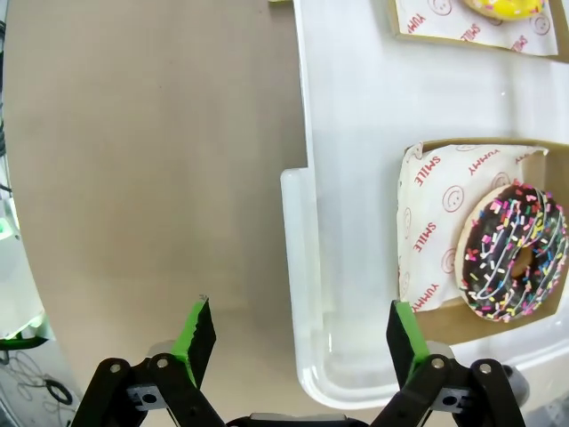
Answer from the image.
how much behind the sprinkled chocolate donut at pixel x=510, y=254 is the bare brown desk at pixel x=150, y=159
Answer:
Roughly 3.9 cm.
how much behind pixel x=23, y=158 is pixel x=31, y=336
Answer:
Roughly 18.8 cm.
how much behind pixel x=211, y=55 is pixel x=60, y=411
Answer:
Roughly 127.6 cm.
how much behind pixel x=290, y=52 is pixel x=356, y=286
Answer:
Roughly 3.0 cm.
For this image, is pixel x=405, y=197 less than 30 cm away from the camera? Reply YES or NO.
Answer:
YES.
